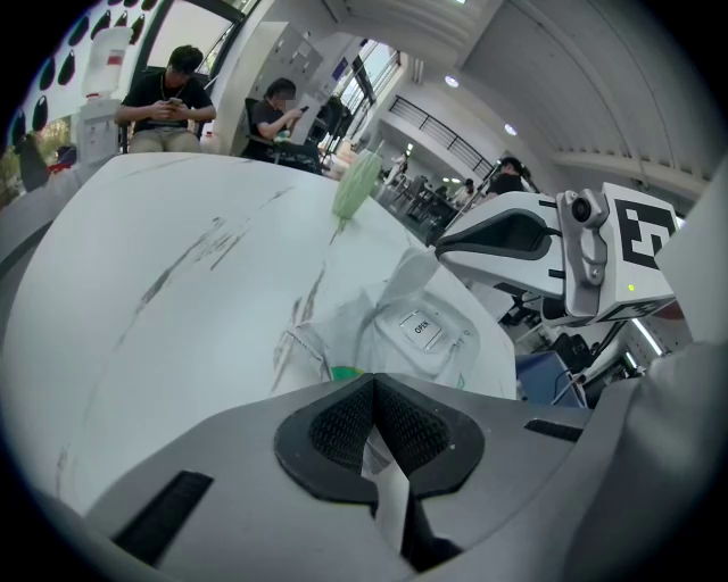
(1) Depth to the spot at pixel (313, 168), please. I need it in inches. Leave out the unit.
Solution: 54.8
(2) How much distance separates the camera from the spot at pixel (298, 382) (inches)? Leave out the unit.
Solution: 3.9
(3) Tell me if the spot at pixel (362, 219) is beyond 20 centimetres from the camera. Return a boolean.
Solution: True
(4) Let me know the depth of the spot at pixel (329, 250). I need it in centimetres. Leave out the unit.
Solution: 21.9
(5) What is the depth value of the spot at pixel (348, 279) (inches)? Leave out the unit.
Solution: 7.9
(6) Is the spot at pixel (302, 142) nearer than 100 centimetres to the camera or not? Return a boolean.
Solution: False
